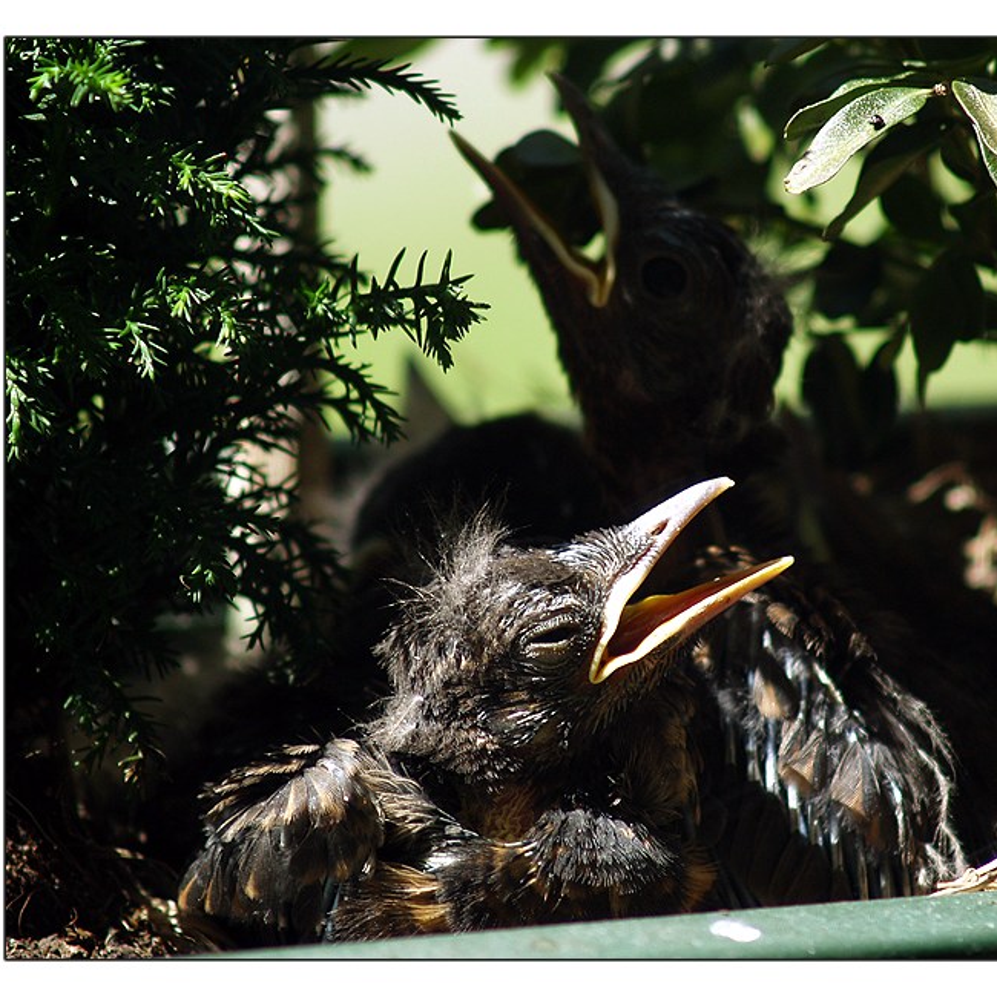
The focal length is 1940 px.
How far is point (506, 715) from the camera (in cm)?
32.8
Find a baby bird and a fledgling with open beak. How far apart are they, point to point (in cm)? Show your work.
Baby bird: pixel (493, 755), depth ≈ 33.1 cm
Fledgling with open beak: pixel (787, 641), depth ≈ 37.7 cm
Gap in the image plane ≈ 5.6 cm
Depth gap = 37.7 - 33.1 = 4.6 cm
Distance = √(gap in the image plane² + depth gap²) = √(5.6² + 4.6²) = 7.2 cm
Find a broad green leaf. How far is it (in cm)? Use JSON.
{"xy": [853, 134], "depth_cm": 31.1}
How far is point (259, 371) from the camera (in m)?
0.348
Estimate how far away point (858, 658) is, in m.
0.381
